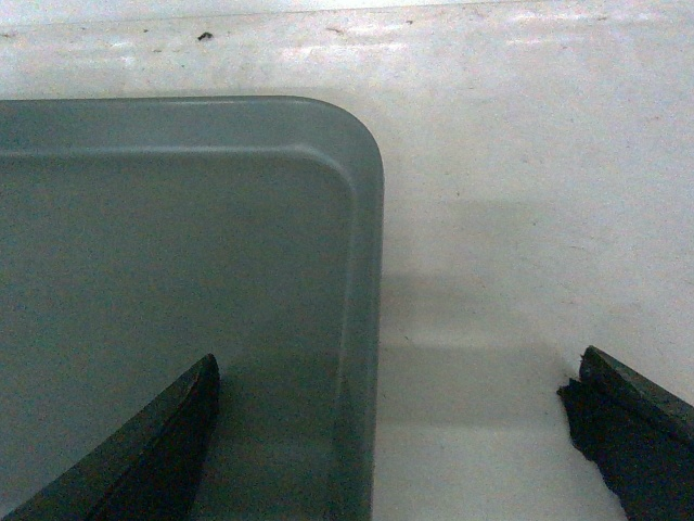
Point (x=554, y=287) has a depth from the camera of 116 mm.
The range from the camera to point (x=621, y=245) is 122 mm.
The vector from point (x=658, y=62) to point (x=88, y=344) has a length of 214 mm.
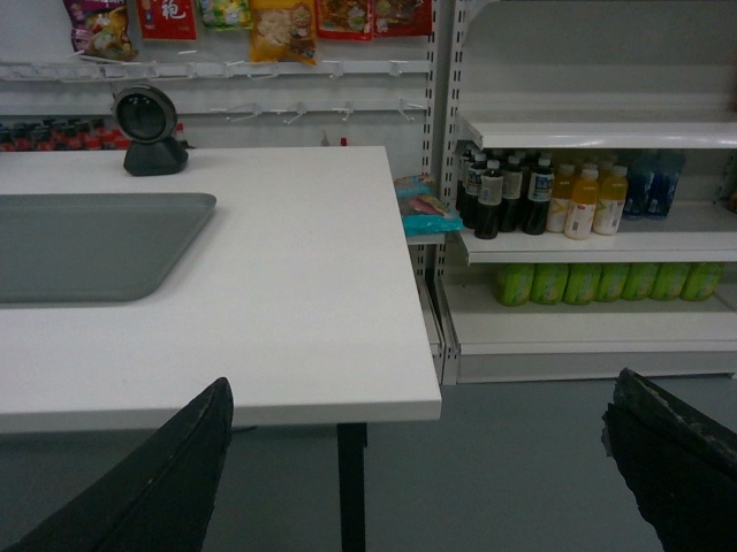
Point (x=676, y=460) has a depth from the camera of 79 mm.
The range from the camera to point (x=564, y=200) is 1260 mm.
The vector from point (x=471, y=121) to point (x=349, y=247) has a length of 815 mm.
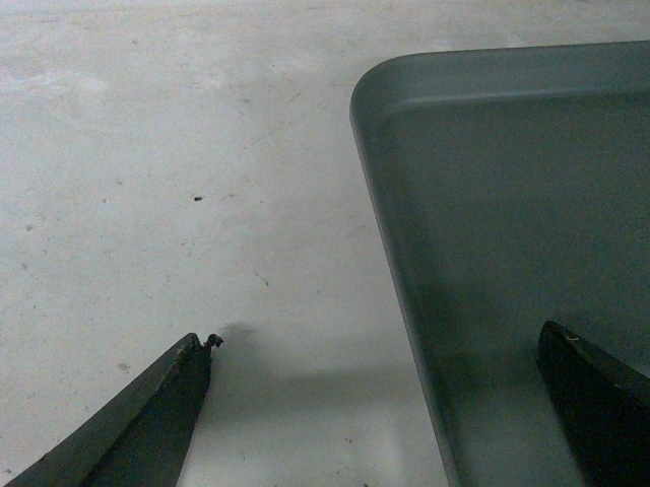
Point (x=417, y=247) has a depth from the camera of 122 mm.
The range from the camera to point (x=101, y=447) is 65 mm.
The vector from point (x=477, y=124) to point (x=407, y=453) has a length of 120 mm.
